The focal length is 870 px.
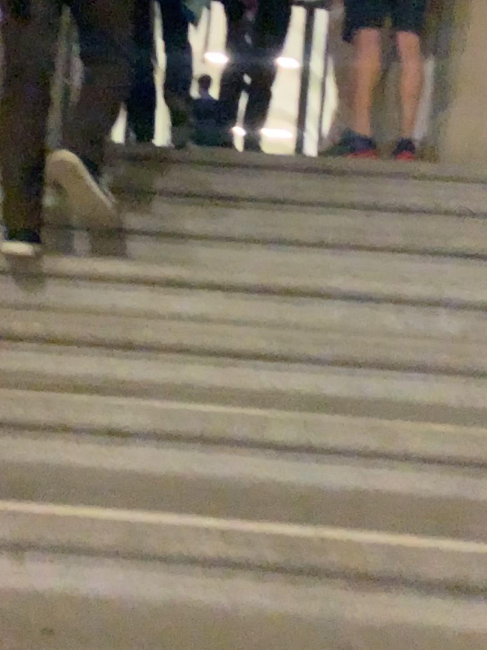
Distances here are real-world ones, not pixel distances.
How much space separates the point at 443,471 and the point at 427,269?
0.96 meters

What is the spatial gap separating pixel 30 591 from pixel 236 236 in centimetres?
164

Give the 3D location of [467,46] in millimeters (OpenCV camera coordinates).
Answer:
(1022, -1265, 3897)

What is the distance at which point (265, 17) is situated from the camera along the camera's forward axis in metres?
4.19

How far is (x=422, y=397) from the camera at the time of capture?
2.26 metres

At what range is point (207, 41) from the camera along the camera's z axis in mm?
3772

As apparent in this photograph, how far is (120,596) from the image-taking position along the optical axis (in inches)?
62.7

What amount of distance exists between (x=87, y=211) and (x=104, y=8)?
0.58m

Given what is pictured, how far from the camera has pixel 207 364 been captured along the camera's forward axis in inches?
90.6

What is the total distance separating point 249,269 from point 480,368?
79 cm

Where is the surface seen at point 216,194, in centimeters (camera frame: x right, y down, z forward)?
(-10, -50, 333)

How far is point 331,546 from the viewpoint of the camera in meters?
1.71

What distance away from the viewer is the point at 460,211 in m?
3.23

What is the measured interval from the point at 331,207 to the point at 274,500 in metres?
1.58

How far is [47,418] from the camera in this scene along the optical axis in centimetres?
204

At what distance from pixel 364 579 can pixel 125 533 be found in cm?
47

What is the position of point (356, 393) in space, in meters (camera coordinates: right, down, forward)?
(0.29, 0.17, 2.26)

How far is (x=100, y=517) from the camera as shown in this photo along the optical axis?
5.78 feet
